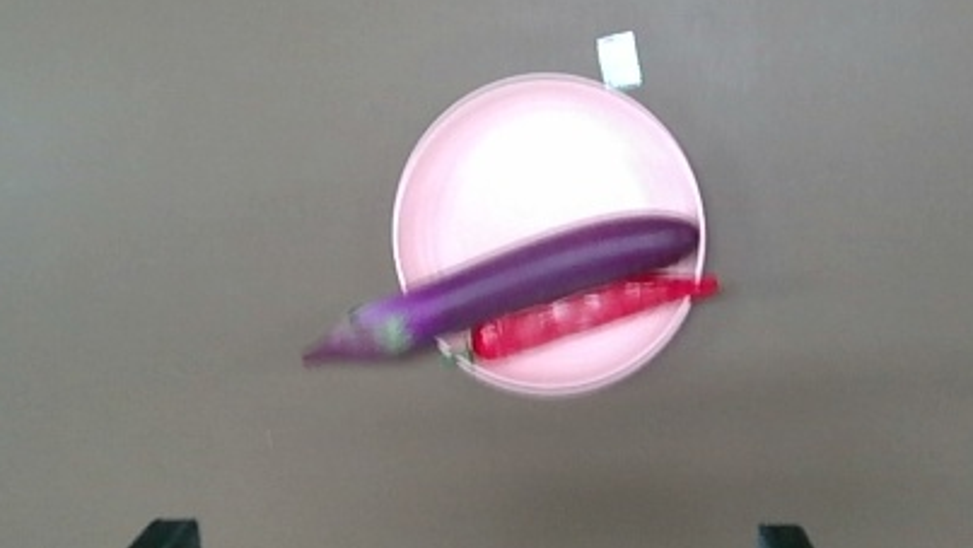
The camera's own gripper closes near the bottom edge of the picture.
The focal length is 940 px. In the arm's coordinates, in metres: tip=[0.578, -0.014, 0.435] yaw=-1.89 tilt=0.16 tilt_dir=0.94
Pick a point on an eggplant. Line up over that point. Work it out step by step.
Eggplant: pixel (568, 261)
Where the gripper would land: (631, 265)
Offset right in the picture ≈ -0.038 m
Offset up in the picture ≈ 0.002 m
Picture right, in the arm's axes = (cos(yaw), sin(yaw)) = (cos(-1.89), sin(-1.89)) = (-0.314, -0.949)
Picture up, in the arm's axes = (-sin(yaw), cos(yaw)) = (0.949, -0.314)
Move = offset right · picture right + offset up · picture up = -0.038 · (-0.314, -0.949) + 0.002 · (0.949, -0.314) = (0.014, 0.035) m
Target = tip + move = (0.578, -0.014) + (0.014, 0.035) = (0.592, 0.021) m
Length of the move = √(0.014² + 0.035²) = 0.038 m
Lined up to begin with (within 0.02 m)? 0.038 ≥ 0.02, so no
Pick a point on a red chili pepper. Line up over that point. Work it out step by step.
Red chili pepper: pixel (542, 324)
Where the gripper would land: (631, 265)
Offset right in the picture ≈ -0.058 m
Offset up in the picture ≈ -0.039 m
Picture right, in the arm's axes = (cos(yaw), sin(yaw)) = (cos(-1.89), sin(-1.89)) = (-0.314, -0.949)
Picture up, in the arm's axes = (-sin(yaw), cos(yaw)) = (0.949, -0.314)
Move = offset right · picture right + offset up · picture up = -0.058 · (-0.314, -0.949) + (-0.039) · (0.949, -0.314) = (-0.019, 0.067) m
Target = tip + move = (0.578, -0.014) + (-0.019, 0.067) = (0.559, 0.053) m
Length of the move = √((-0.019)² + 0.067²) = 0.070 m
Lined up to begin with (within 0.02 m)? 0.070 ≥ 0.02, so no
